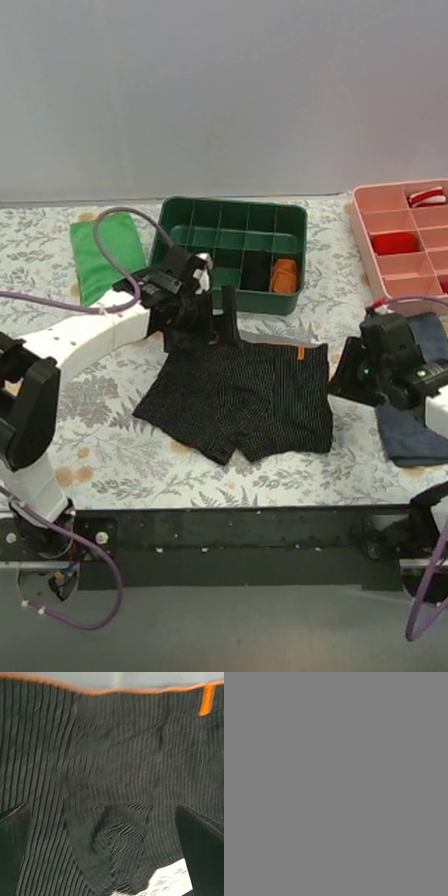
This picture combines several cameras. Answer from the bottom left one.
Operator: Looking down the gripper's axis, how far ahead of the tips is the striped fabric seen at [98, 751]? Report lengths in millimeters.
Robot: Around 78 mm
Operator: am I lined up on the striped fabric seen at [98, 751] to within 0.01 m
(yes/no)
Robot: No
